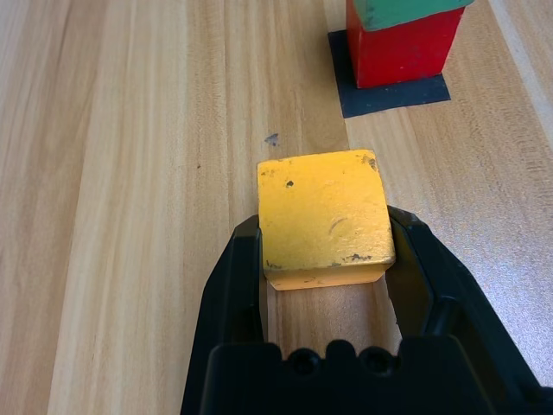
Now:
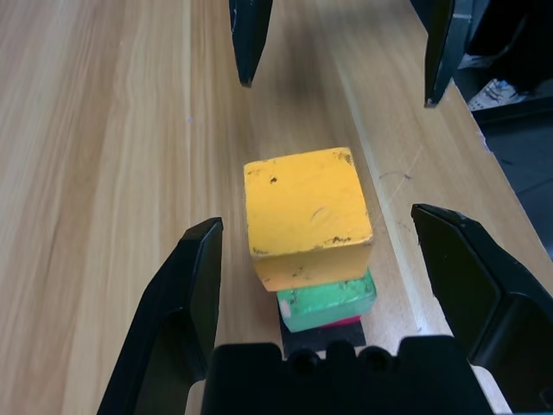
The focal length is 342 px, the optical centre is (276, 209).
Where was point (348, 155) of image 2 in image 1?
moved
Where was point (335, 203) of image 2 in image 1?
moved
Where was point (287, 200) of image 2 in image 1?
moved
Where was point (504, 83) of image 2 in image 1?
out of view
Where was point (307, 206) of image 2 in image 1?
moved
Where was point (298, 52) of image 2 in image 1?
out of view
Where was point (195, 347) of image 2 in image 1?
on the gripper
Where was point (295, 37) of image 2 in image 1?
out of view
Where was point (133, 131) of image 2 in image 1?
out of view
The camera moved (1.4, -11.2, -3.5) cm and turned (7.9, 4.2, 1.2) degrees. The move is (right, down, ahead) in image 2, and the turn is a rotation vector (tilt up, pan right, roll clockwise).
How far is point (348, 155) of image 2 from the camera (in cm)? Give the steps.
In image 1: it moved, so can't triangulate
Estimated depth ≈ 12.2 cm
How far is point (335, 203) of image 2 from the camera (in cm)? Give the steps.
In image 1: it moved, so can't triangulate
Estimated depth ≈ 11.3 cm
